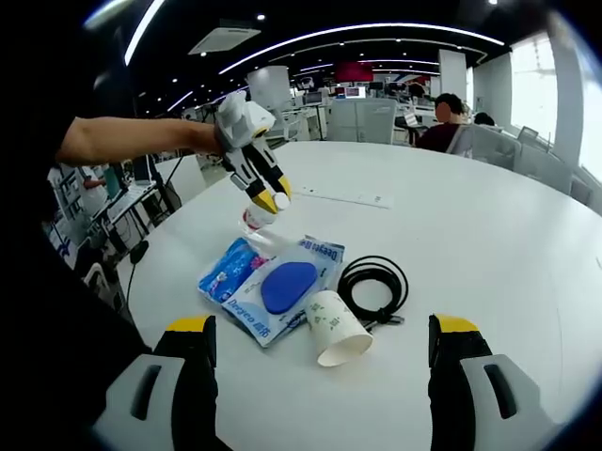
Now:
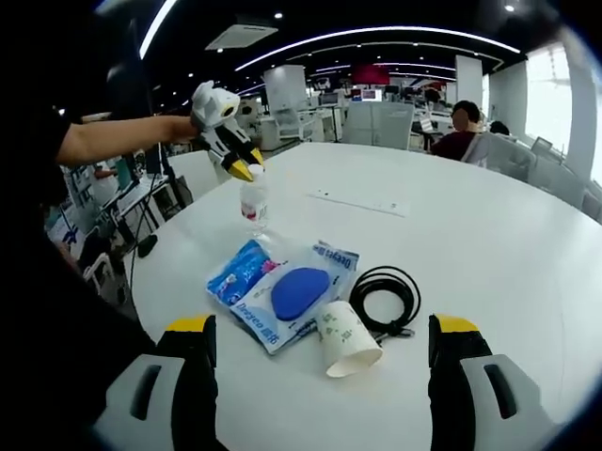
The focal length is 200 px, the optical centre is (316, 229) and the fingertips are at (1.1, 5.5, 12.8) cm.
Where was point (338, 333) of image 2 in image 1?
[326, 321]
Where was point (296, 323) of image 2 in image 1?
[287, 316]
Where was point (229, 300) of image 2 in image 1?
[221, 297]
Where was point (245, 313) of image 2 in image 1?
[236, 308]
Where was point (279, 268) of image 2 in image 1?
[268, 263]
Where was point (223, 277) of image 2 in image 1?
[214, 275]
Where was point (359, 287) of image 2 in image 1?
[347, 278]
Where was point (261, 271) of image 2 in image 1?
[250, 267]
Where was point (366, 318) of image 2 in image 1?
[354, 307]
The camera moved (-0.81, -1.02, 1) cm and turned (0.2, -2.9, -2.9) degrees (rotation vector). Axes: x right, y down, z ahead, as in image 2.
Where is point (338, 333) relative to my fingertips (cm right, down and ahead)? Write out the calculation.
Same point in image 1: (326, 321)
Lens distortion: too large to triangulate
Estimated depth ≈ 20.5 cm
Right of the camera ≈ 2.4 cm
Down from the camera ≈ 11.9 cm
Offset = (right, down, depth) - fingertips = (2.4, 11.9, 20.5) - (1.1, 5.5, 12.8) = (1.3, 6.4, 7.7) cm
Between the fingers? no
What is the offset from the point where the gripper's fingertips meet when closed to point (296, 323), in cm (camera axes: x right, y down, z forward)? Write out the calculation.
Same point in image 1: (287, 316)
Lens distortion: small
With the camera's turn undone = (287, 316) rotated by (-0.2, 2.9, 2.9) degrees = (293, 315)
Shift in y = 315 - 323 = -8 px, too small to triangulate
Estimated depth ≈ 27.5 cm
Right of the camera ≈ -3.0 cm
Down from the camera ≈ 14.1 cm
Offset = (right, down, depth) - fingertips = (-3.0, 14.1, 27.5) - (1.1, 5.5, 12.8) = (-4.1, 8.6, 14.7) cm
Between the fingers? no
